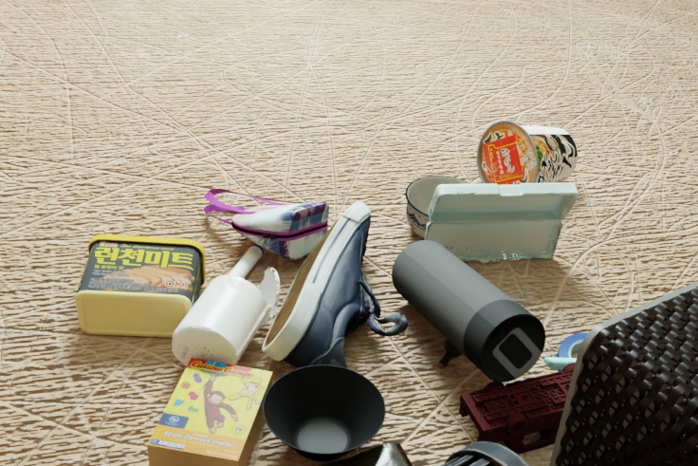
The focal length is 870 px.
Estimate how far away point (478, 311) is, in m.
0.97
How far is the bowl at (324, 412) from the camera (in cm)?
90.4
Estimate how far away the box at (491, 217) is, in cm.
117.4
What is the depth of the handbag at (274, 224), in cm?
116.4
